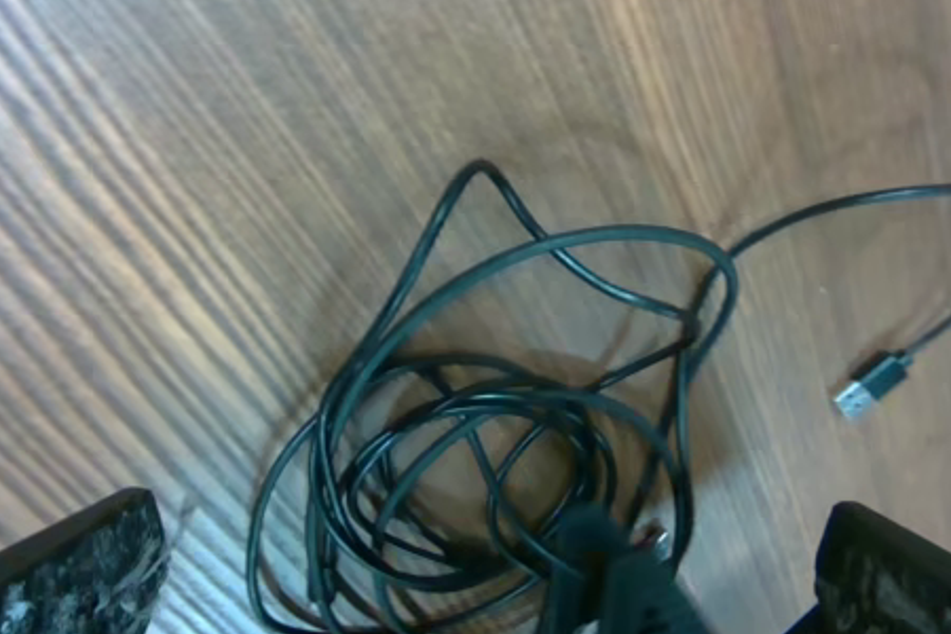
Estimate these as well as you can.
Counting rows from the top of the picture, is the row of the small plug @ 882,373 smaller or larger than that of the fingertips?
Smaller
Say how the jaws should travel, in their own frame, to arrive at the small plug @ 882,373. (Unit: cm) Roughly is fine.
16 centimeters right, 8 centimeters down and 17 centimeters forward
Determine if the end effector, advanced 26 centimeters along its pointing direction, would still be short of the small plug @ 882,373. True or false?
False
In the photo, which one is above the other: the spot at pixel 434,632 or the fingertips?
The fingertips
